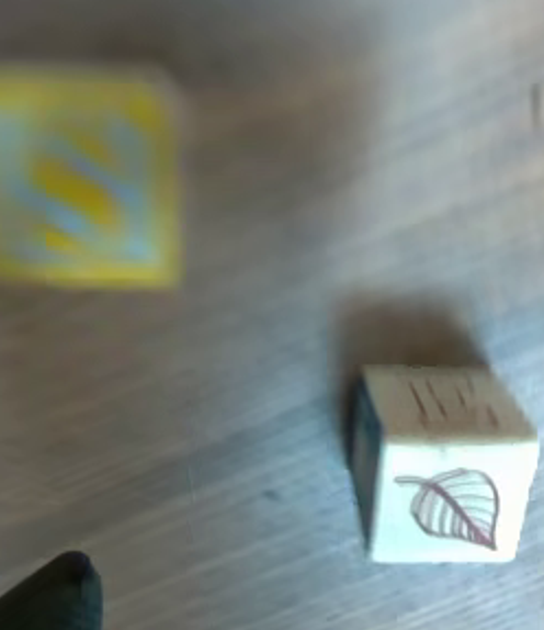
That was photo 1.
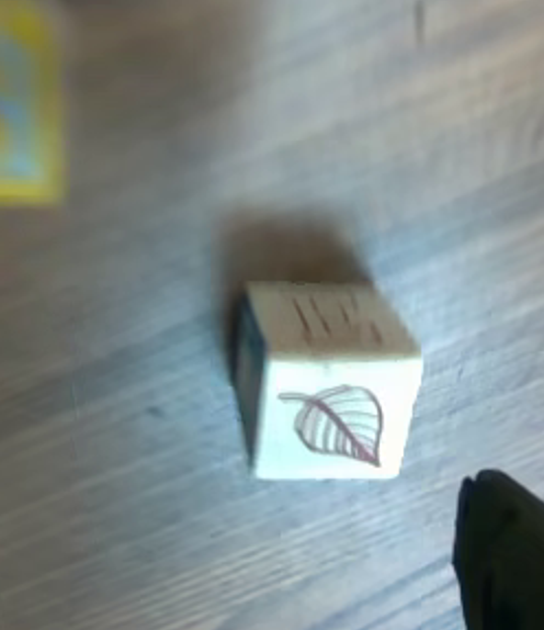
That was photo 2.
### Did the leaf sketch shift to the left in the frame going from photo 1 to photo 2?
Yes

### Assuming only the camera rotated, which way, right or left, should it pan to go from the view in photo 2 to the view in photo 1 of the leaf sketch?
Left

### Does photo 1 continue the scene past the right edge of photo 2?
No

